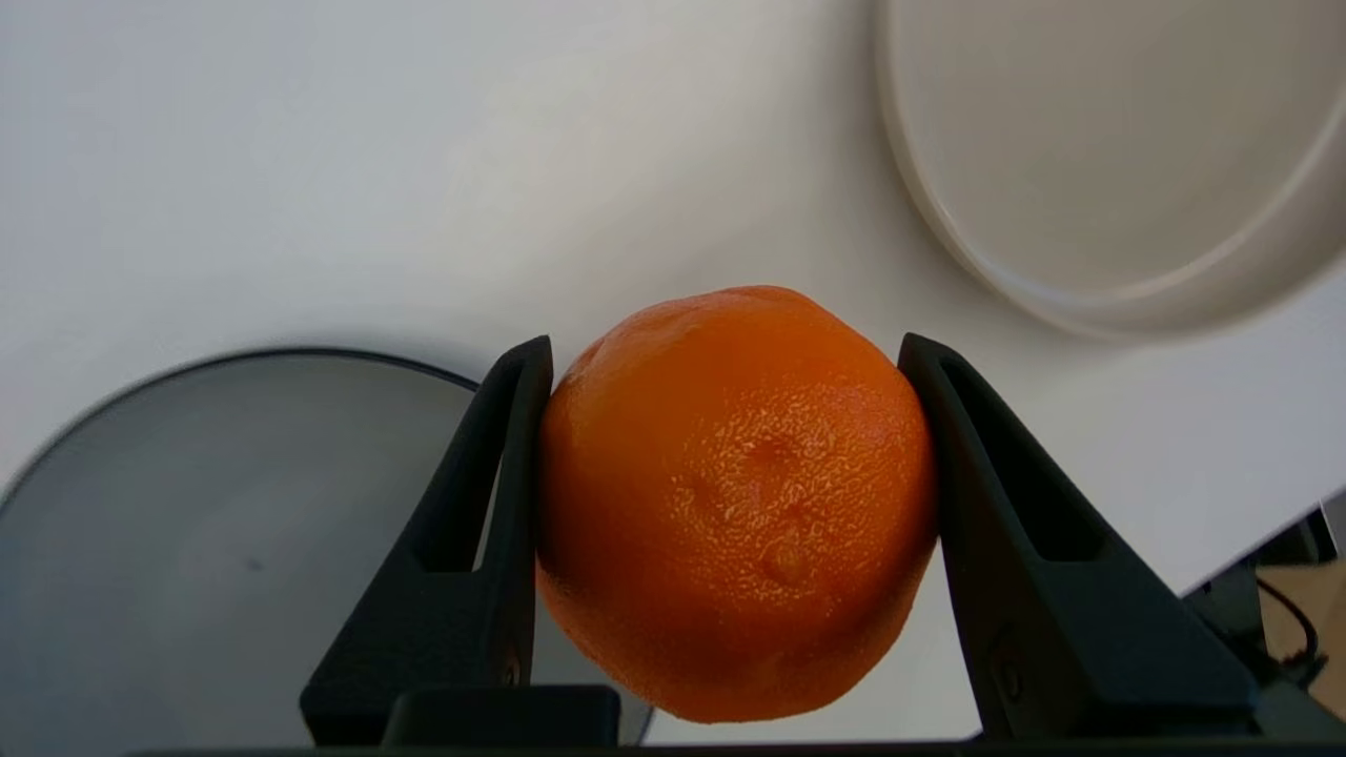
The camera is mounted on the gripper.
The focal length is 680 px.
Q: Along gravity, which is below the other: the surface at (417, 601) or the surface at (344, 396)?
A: The surface at (344, 396)
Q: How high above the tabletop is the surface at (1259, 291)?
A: Around 22 millimeters
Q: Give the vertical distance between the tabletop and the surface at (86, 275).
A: Around 0 millimeters
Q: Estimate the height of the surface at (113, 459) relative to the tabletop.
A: Around 19 millimeters
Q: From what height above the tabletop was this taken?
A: Around 238 millimeters
